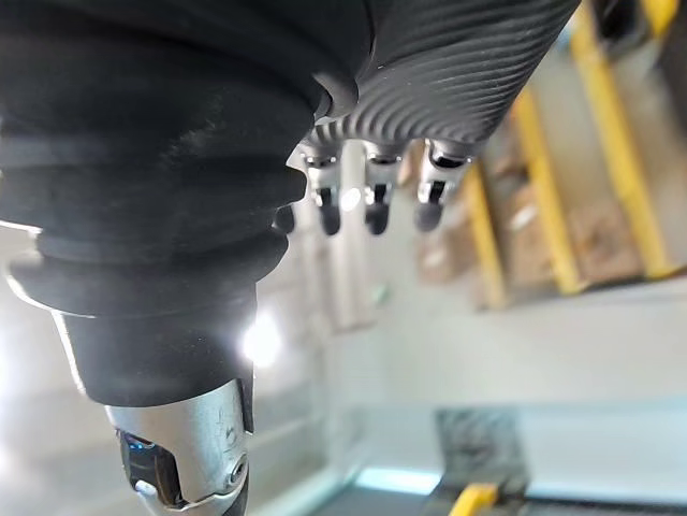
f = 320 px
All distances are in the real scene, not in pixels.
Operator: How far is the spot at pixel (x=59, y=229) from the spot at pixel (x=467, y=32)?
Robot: About 0.095 m.
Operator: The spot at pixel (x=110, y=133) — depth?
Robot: About 0.047 m.
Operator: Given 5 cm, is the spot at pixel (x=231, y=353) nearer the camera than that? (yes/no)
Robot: No.
